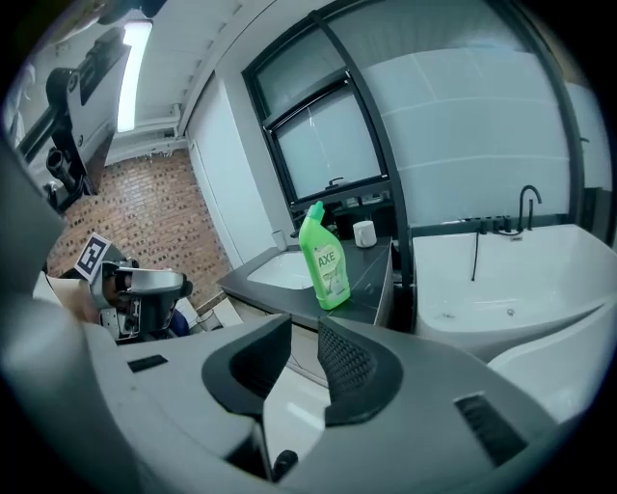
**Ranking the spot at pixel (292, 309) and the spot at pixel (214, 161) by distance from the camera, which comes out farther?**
It's the spot at pixel (214, 161).

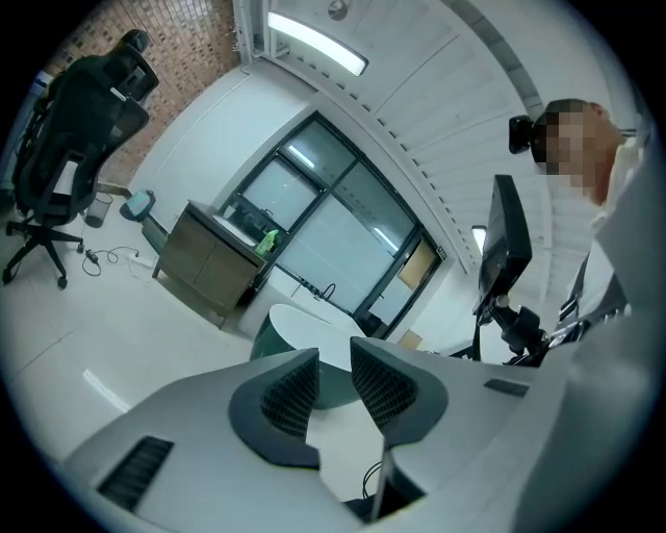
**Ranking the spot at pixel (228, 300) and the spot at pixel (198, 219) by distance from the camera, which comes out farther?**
It's the spot at pixel (228, 300).

